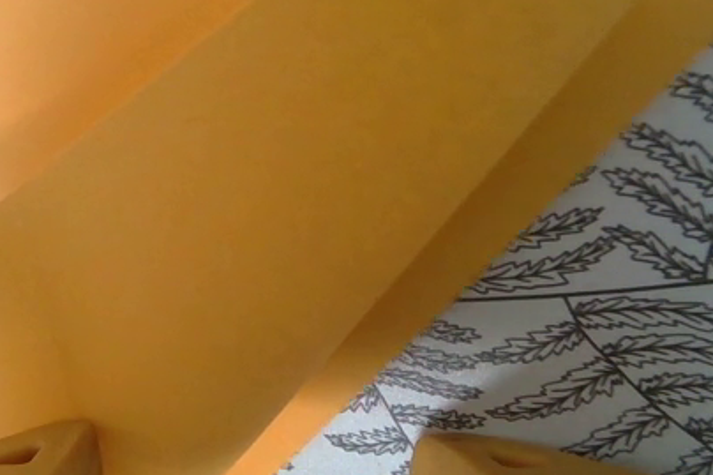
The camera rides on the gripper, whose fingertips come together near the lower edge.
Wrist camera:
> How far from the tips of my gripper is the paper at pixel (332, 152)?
Approx. 4.7 centimetres.
